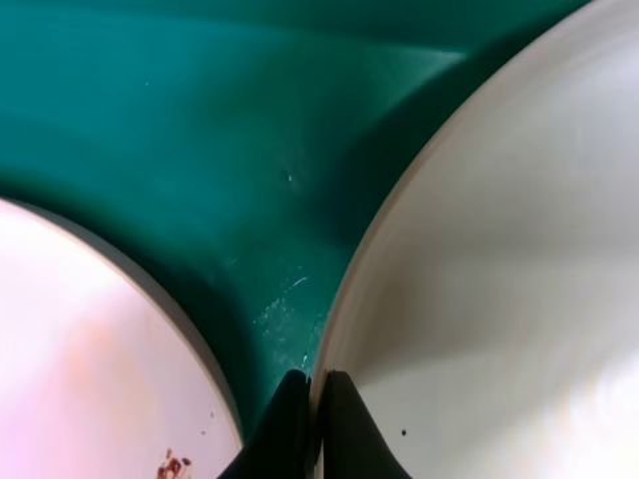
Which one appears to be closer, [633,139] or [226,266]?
[633,139]

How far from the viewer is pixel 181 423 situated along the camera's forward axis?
145mm

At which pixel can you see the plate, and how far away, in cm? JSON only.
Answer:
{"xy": [553, 266], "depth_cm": 10.8}

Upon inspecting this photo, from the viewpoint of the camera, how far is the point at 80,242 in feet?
0.42

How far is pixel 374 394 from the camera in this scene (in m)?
0.11

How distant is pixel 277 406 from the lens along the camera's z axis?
0.247 ft

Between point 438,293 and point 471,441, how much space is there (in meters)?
0.04

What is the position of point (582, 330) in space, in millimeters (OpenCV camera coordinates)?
(68, 23, 111)

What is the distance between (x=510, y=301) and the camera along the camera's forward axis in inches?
4.30

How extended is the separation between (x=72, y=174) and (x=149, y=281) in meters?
0.04

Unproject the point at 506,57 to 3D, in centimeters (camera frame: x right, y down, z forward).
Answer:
(4.5, -4.4, 10.4)

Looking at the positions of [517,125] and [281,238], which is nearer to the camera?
[517,125]

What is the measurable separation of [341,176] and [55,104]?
0.09 meters

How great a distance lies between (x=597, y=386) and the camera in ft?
0.37

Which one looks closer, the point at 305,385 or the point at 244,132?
the point at 305,385

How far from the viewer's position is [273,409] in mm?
74

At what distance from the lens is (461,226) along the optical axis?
105 mm

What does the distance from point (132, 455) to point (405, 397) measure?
0.10 m
